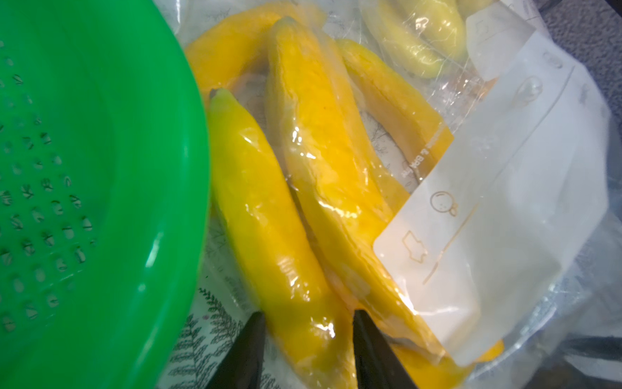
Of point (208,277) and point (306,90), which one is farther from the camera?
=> point (208,277)
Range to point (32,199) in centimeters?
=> 10.5 cm
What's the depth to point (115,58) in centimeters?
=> 6.3 cm
